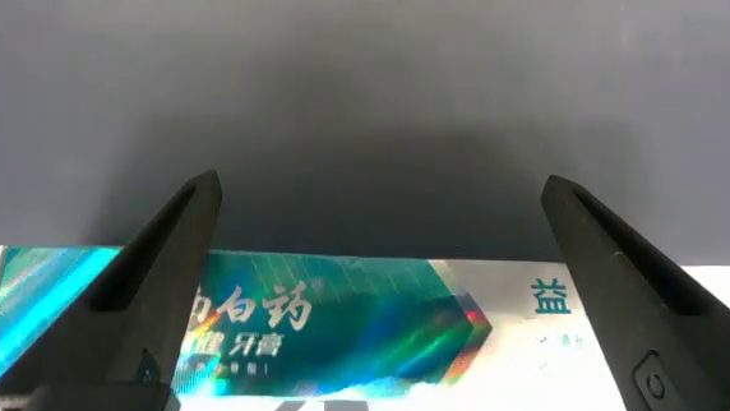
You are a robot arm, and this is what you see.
nearer item, the point at (22,239) vs the point at (317,27): The point at (22,239).
the point at (650,60) distance from the point at (563,220): 0.139 m.
viewer distance to the point at (356,61): 0.193 m.
more distant of the point at (428,59) / the point at (703,340): The point at (428,59).
the point at (563,220) depth value: 0.121 m.
